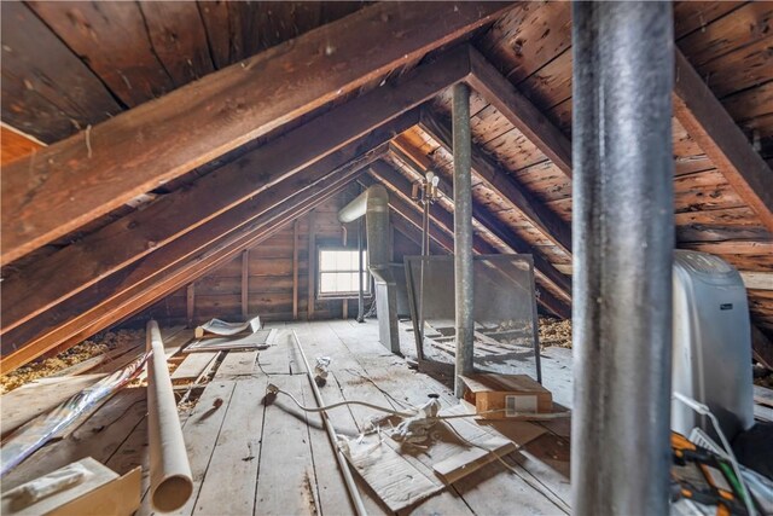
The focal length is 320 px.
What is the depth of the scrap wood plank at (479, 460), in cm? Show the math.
Edges: (437, 477), (511, 440)
Real size ≈ 37.2 cm
Size in the image = √((511 − 437)² + (477 − 440)²) = 83 px
Depth = focal length × real size ÷ size in the image = 320 × 37.2 ÷ 83 = 143.4 cm
